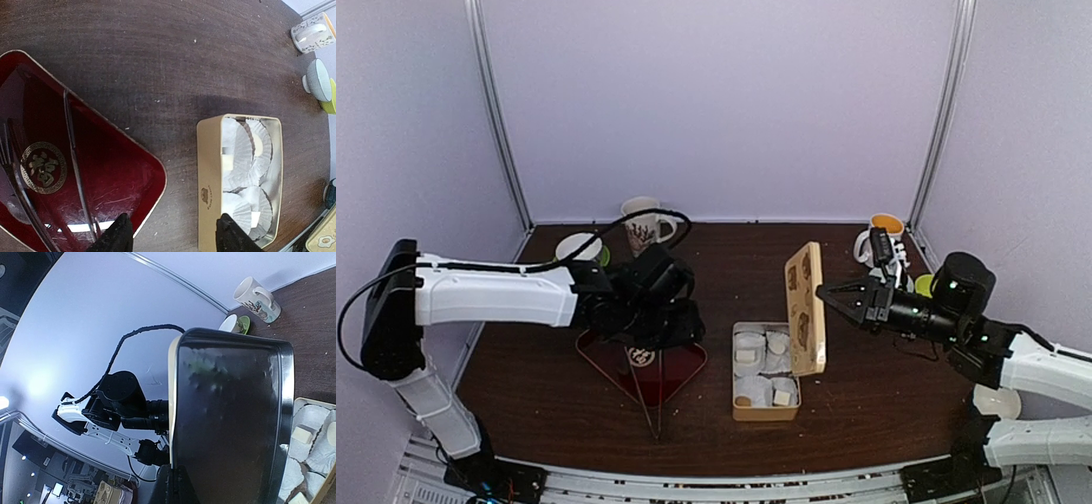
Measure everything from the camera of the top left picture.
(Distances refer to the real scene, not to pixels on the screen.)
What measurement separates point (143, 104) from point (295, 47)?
459 millimetres

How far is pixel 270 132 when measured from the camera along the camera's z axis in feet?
0.763

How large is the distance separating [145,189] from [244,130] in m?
0.149

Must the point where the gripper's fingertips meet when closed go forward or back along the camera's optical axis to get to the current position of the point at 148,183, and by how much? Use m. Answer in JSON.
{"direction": "forward", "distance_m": 0.097}

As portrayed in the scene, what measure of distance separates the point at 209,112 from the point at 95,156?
153mm

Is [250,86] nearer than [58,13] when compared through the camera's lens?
No

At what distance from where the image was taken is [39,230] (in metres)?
0.137

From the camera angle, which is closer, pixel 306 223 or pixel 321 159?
pixel 306 223

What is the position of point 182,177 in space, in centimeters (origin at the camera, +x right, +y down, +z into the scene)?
(1.2, 5.7, 21.0)

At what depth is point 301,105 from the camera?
0.342m

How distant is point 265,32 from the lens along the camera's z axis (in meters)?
0.315

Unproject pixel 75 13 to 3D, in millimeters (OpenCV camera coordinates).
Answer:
(-127, -152, 170)

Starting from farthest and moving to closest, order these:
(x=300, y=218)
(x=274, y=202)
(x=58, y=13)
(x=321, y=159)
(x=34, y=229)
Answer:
(x=321, y=159)
(x=300, y=218)
(x=274, y=202)
(x=58, y=13)
(x=34, y=229)

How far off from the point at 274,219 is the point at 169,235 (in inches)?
6.36

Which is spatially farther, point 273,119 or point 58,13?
point 273,119

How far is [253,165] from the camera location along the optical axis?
0.787 ft

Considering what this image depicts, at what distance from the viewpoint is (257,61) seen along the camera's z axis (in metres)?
0.287

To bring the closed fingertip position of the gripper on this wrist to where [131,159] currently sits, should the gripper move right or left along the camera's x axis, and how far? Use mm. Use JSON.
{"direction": "left", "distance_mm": 46}

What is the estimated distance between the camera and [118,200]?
176mm

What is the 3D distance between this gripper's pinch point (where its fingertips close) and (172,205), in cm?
11.5

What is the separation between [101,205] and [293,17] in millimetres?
707

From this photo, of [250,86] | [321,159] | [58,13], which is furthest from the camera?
[321,159]

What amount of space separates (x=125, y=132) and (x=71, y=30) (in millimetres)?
147

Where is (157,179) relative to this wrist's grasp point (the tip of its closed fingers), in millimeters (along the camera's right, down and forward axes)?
(-18, 0, 96)

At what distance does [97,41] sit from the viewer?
182mm

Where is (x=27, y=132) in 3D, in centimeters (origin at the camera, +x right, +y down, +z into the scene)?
(-15.4, 0.2, 14.3)

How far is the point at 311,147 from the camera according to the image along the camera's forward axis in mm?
350
